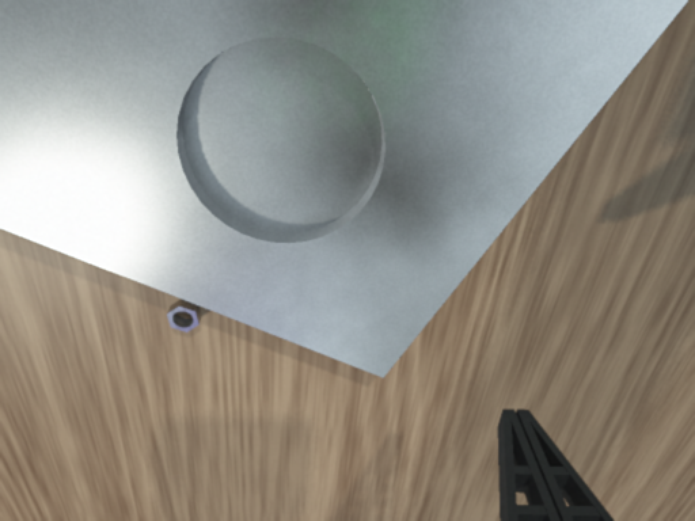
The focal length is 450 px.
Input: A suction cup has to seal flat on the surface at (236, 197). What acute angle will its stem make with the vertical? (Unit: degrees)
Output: Roughly 0 degrees
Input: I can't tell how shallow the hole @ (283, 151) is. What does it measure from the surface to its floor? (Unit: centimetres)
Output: Roughly 0.6 cm
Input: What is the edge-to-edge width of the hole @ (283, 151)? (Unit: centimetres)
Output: Roughly 5.4 cm
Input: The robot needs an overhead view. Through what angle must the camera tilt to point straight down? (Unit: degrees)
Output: Roughly 30 degrees
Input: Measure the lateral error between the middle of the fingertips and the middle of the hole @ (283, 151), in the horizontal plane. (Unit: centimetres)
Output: Roughly 7.5 cm
